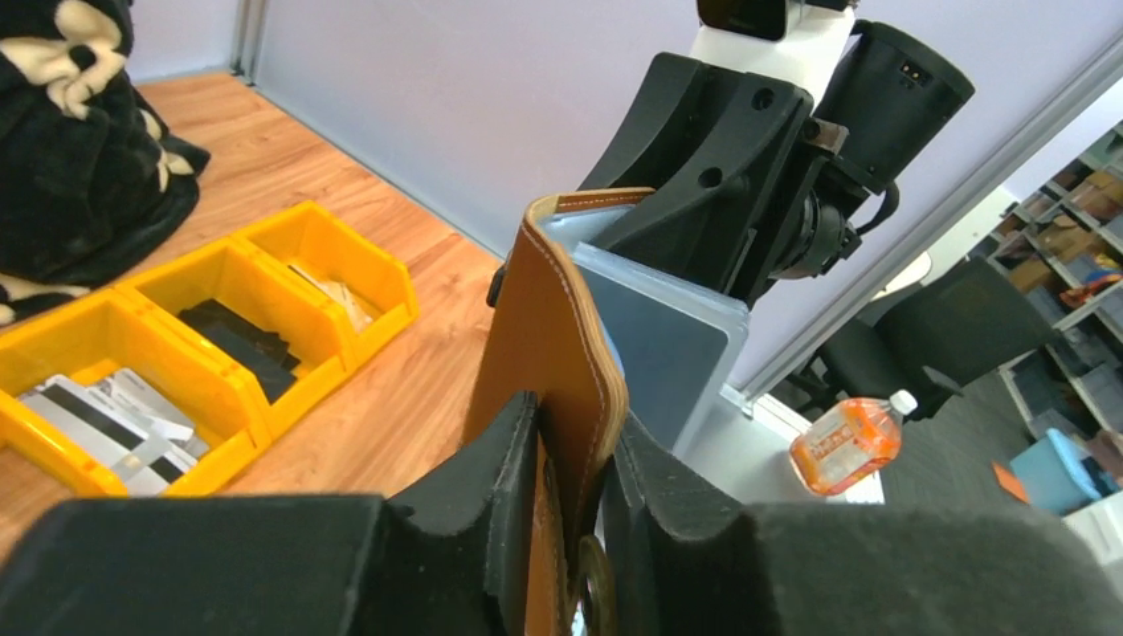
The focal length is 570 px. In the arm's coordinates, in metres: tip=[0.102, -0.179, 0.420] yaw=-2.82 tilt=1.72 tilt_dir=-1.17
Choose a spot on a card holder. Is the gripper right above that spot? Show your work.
Card holder: at (556, 305)
Spot straight below the gripper: below the picture
Error right in the picture ≈ -0.017 m
Error up in the picture ≈ -0.003 m
Picture right, in the arm's axes = (cos(yaw), sin(yaw)) = (cos(-2.82), sin(-2.82)) = (-0.949, -0.316)
Picture up, in the arm's axes = (-sin(yaw), cos(yaw)) = (0.316, -0.949)
Move = error right · picture right + error up · picture up = -0.017 · (-0.949, -0.316) + (-0.003) · (0.316, -0.949) = (0.015, 0.008) m
New position = tip + move = (0.102, -0.179) + (0.015, 0.008) = (0.117, -0.171) m
Distance to move = √(0.015² + 0.008²) = 0.017 m
Lined up (within 0.02 m)? 0.017 < 0.02, so yes
